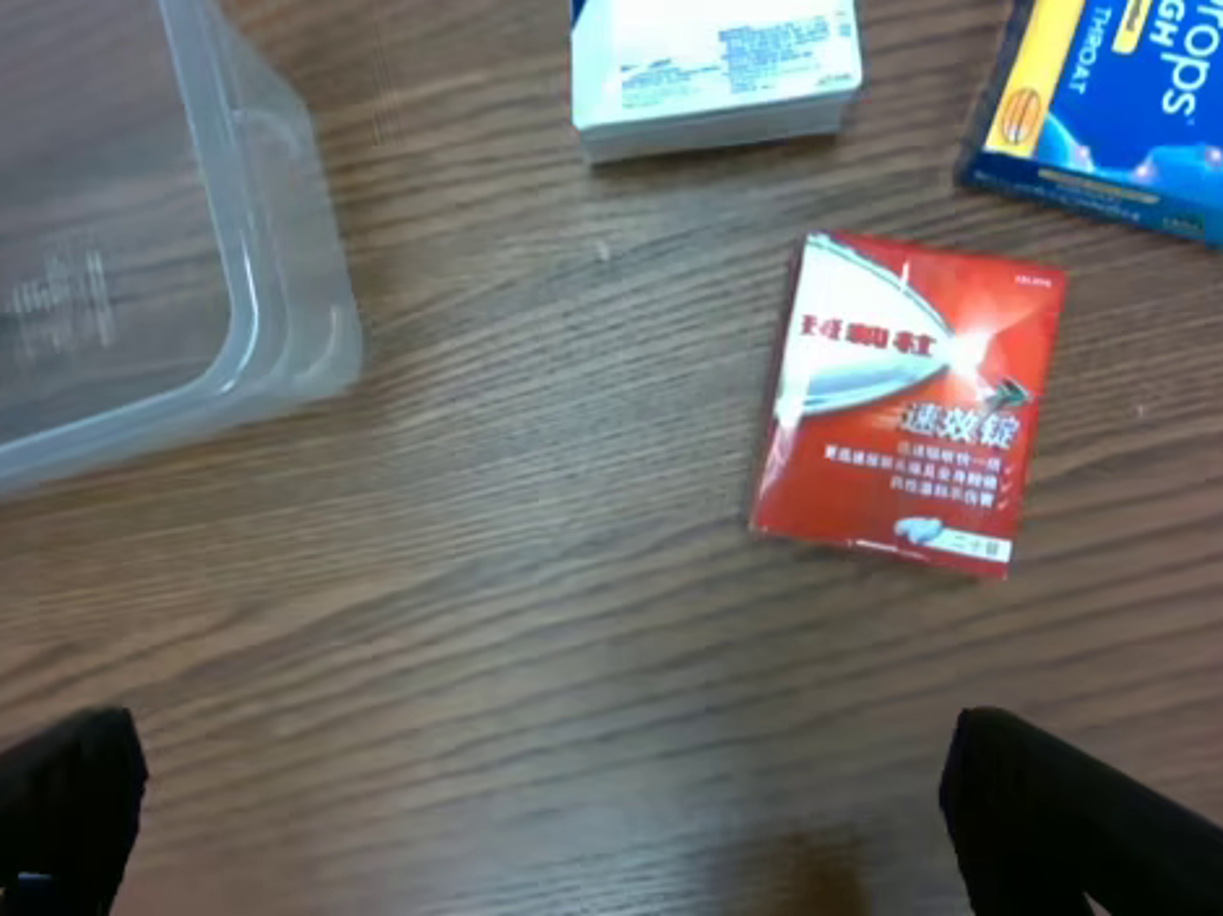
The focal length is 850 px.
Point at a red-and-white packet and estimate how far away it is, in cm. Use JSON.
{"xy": [922, 326], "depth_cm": 23.4}
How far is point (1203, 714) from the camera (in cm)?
24.9
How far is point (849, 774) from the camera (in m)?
0.27
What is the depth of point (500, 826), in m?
0.28
